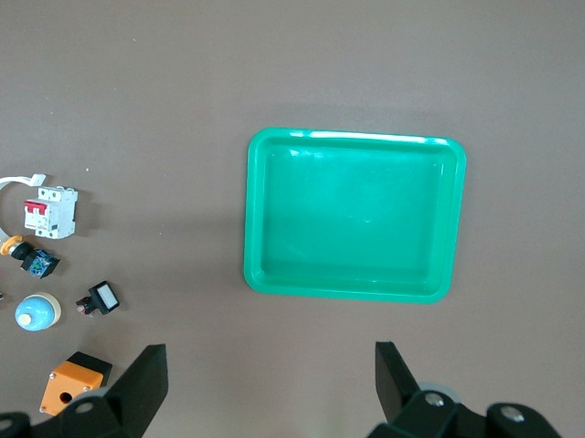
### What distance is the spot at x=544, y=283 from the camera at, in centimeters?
Approximately 58.4 cm

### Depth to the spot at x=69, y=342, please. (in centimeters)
Approximately 63.1 cm

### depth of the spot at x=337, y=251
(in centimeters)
Approximately 58.7 cm

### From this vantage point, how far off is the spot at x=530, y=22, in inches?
Approximately 20.6 in

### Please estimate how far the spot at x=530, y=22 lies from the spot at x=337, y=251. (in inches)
Approximately 17.8 in

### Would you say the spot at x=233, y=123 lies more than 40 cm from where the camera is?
Yes

